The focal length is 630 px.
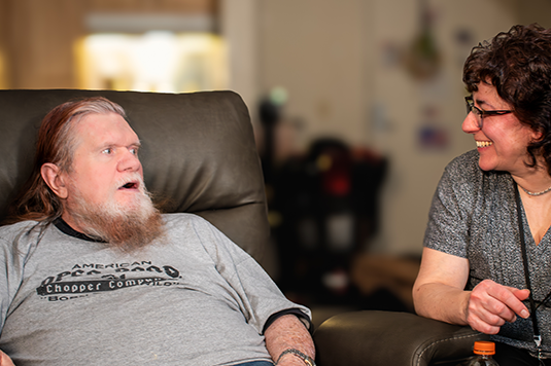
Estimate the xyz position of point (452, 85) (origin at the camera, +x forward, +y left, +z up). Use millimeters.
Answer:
(4428, -1255, 690)

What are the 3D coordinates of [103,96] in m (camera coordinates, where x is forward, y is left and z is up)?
(1.61, 0.42, 0.21)

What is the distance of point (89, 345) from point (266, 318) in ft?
1.21

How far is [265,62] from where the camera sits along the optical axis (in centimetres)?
435

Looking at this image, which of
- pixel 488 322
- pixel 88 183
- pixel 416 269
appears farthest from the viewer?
pixel 416 269

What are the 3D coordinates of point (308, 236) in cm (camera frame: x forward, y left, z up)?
(421, -22, -36)

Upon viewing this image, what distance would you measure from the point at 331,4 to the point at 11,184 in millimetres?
3251

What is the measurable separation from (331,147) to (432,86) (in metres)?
0.85

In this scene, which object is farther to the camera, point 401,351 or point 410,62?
point 410,62

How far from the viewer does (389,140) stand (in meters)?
4.40

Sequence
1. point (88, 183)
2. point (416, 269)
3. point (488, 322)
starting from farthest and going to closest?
point (416, 269) → point (88, 183) → point (488, 322)

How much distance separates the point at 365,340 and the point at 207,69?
3.48 metres

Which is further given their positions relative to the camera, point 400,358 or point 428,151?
point 428,151

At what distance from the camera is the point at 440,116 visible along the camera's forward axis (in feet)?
14.5

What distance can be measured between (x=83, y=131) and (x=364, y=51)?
3.22 m

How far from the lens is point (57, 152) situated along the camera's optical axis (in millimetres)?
1445

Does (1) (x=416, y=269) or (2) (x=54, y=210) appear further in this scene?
(1) (x=416, y=269)

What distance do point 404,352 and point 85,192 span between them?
2.52 ft

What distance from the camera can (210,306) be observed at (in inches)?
52.1

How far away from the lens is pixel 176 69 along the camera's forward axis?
14.9 ft

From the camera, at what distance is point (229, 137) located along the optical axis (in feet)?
5.47

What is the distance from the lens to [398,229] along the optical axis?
431cm

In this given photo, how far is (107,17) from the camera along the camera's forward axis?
4563 mm
